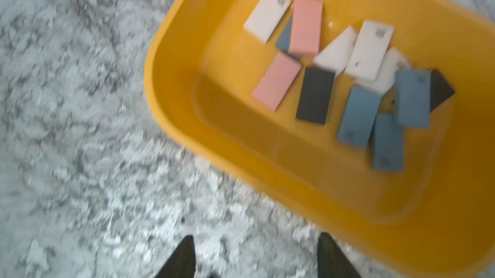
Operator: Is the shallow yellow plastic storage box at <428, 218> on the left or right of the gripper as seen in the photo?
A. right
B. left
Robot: A
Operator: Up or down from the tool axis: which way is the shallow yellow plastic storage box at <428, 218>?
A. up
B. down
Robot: B
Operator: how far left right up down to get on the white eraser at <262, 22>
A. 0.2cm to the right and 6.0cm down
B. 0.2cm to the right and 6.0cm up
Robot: B
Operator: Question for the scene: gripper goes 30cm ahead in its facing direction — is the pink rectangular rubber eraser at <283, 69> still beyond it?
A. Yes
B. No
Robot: B
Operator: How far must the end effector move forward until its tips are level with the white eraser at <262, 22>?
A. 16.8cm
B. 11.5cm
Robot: A
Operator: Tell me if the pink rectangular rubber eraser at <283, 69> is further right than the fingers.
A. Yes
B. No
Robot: A
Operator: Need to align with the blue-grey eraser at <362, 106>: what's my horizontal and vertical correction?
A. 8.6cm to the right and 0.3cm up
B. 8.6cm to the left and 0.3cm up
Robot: A
